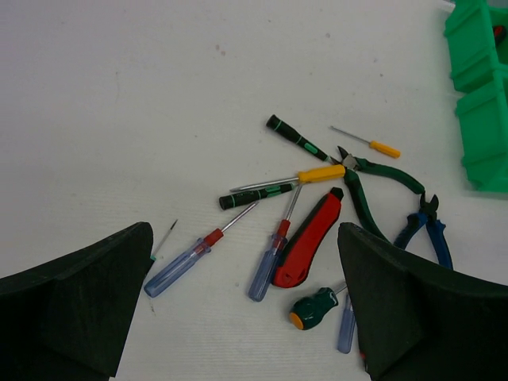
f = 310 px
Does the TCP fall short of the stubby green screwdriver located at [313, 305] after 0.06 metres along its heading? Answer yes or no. no
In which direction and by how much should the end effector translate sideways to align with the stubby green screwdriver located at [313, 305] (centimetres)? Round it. right by 7 centimetres
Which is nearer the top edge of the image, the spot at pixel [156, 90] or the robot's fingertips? the spot at pixel [156, 90]
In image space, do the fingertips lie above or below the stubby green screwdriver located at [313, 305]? above
